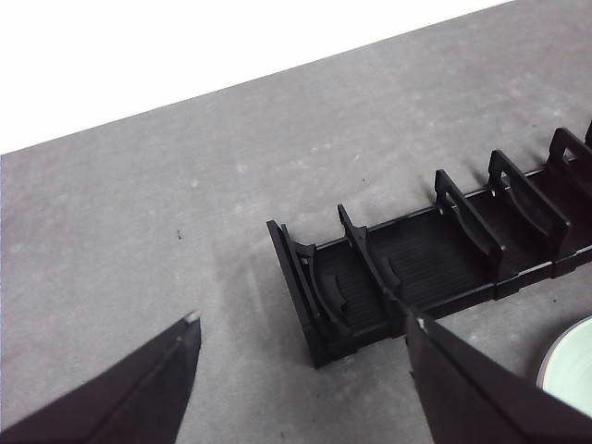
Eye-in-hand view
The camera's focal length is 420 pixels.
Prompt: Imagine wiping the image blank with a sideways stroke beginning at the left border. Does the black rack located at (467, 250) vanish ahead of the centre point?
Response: no

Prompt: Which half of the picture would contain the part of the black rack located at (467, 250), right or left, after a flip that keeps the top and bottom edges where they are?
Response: left

